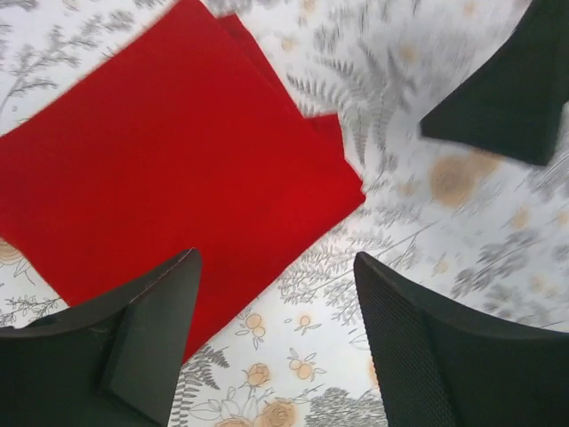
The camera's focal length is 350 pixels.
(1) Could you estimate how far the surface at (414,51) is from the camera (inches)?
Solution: 12.3 in
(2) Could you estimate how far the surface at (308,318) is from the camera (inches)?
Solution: 11.4 in
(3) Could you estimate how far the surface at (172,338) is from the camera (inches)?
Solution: 4.4 in
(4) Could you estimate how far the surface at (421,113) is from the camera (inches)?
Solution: 12.2 in
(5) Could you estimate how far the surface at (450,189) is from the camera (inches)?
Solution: 12.3 in
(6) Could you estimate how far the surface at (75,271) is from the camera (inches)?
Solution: 9.7 in
